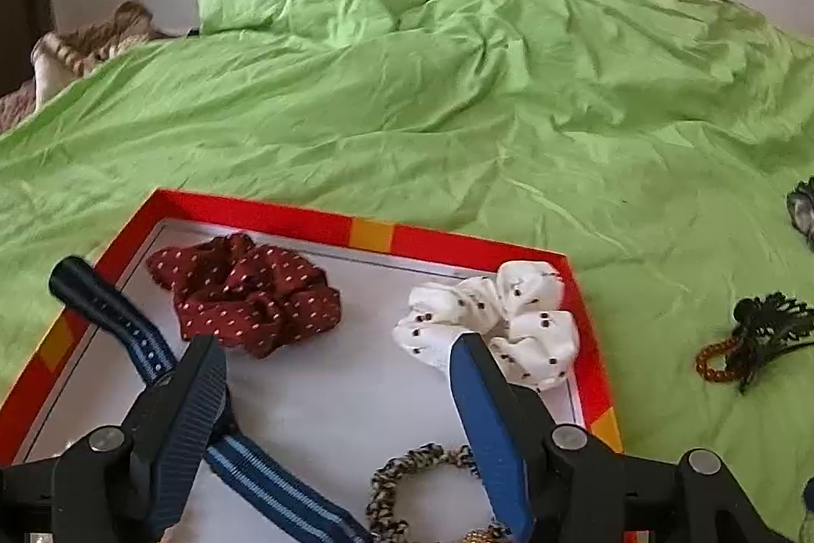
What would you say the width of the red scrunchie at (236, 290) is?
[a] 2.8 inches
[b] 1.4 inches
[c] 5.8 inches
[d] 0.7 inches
a
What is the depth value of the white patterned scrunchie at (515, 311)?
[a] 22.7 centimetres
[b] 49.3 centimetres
a
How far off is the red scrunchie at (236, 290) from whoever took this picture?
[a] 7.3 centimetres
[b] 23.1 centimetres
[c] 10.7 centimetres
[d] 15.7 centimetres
b
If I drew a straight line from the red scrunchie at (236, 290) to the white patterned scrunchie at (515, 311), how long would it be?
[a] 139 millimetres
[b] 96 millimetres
a
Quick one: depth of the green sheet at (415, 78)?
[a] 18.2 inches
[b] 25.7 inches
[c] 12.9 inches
a
